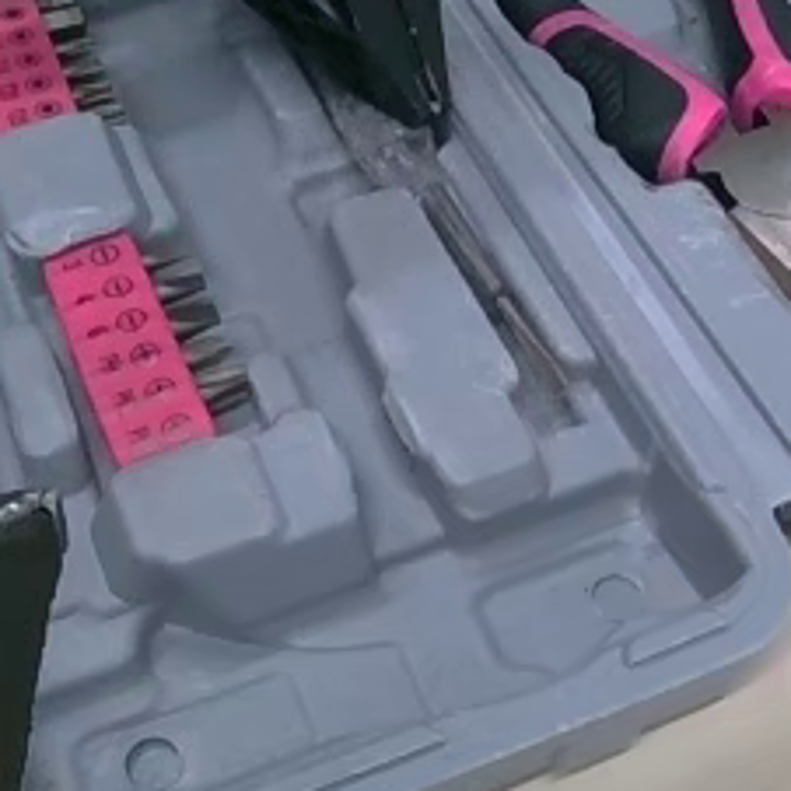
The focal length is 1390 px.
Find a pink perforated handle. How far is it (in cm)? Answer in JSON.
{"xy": [134, 376], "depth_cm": 22.2}
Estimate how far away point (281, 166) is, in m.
0.257
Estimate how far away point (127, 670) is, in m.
0.198
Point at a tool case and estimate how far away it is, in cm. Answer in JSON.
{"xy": [383, 603], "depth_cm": 20.4}
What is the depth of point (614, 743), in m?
0.195
